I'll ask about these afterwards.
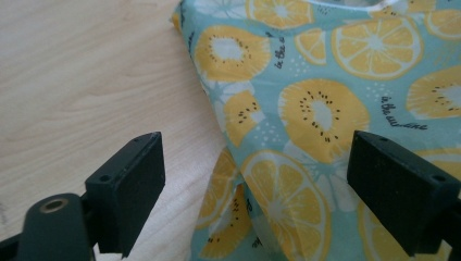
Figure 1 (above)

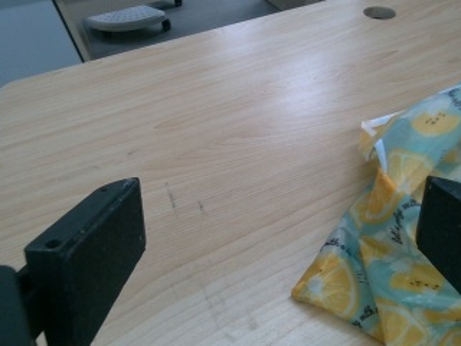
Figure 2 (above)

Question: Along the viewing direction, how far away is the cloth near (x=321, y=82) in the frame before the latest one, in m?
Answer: 0.133 m

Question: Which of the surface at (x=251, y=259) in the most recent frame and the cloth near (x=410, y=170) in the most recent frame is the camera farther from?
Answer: the surface at (x=251, y=259) in the most recent frame

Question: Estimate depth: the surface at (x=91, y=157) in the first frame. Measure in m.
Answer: 0.168 m

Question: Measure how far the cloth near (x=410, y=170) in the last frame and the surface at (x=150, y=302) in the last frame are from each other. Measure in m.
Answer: 0.192 m

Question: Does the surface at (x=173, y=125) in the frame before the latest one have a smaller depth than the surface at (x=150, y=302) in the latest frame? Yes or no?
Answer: yes

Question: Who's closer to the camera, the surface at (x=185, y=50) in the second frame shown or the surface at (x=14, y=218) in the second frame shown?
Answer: the surface at (x=14, y=218) in the second frame shown

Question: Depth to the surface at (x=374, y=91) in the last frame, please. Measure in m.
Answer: 0.347 m

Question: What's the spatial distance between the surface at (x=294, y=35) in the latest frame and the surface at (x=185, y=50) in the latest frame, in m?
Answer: 0.159 m

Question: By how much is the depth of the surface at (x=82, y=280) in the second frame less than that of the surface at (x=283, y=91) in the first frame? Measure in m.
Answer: 0.045 m

